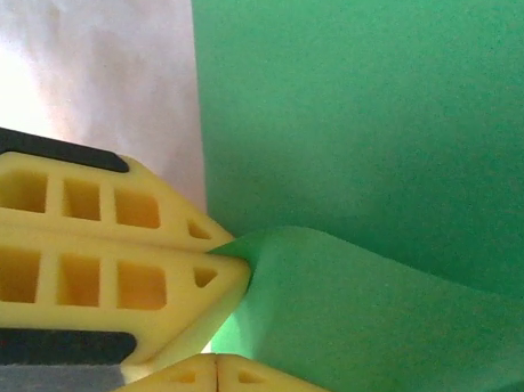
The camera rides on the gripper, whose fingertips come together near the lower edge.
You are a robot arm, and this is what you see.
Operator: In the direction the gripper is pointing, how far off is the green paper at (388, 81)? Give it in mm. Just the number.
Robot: 6
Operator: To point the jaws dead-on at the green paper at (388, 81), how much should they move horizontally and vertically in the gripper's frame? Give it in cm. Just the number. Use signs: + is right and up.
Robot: +2.8, +5.9
